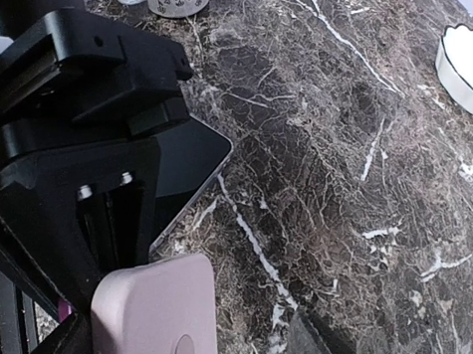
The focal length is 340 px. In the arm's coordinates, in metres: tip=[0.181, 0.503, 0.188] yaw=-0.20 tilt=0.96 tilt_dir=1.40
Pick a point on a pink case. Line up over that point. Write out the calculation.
Pink case: at (152, 310)
Where the gripper would land: (194, 331)
Offset right in the image ≈ -0.013 m
Offset up in the image ≈ 0.007 m
Image right, in the arm's axes = (cos(yaw), sin(yaw)) = (cos(-0.20), sin(-0.20)) = (0.980, -0.199)
Image up, in the arm's axes = (-sin(yaw), cos(yaw)) = (0.199, 0.980)
Move = offset right × image right + offset up × image up = -0.013 × (0.980, -0.199) + 0.007 × (0.199, 0.980) = (-0.011, 0.009) m
Target = tip + move = (0.181, 0.503) + (-0.011, 0.009) = (0.170, 0.512) m
Length of the move = √((-0.011)² + 0.009²) = 0.014 m
Already lined up (within 0.02 m)? 0.014 < 0.02, so yes
